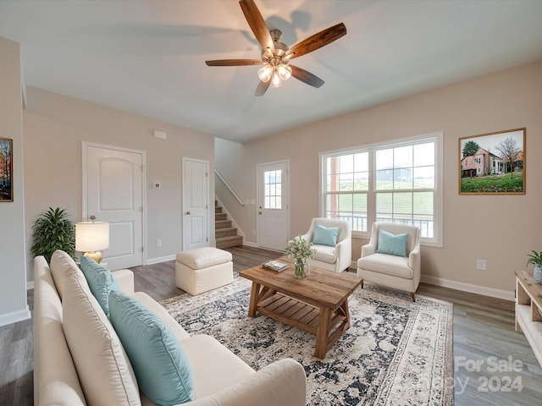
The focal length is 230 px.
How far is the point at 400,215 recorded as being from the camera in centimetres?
355

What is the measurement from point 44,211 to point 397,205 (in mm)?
5085

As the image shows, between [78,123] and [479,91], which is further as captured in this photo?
[78,123]

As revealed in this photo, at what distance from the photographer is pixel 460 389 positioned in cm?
150

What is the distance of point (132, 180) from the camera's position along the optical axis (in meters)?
3.99

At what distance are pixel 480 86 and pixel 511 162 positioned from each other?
3.28 ft

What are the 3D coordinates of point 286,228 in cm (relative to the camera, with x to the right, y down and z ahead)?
(34, 56, 497)

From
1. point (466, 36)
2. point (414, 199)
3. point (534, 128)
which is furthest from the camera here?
point (414, 199)

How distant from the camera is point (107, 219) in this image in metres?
3.73

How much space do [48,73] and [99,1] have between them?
1665 mm

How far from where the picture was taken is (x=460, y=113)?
2.97m

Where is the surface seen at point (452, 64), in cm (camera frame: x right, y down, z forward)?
(201, -153, 255)

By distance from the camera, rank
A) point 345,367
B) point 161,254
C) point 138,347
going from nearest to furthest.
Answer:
point 138,347
point 345,367
point 161,254

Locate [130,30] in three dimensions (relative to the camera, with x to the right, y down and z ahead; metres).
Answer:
(-1.24, -1.53, 2.04)

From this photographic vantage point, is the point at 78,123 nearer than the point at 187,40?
No

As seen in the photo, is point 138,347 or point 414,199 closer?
point 138,347

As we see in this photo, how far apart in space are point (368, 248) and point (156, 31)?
3415 millimetres

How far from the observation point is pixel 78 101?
11.3ft

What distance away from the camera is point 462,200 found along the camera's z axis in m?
2.99

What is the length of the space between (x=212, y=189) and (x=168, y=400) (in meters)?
4.61

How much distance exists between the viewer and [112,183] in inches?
148

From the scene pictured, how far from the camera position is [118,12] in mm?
1850

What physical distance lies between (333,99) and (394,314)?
288 cm
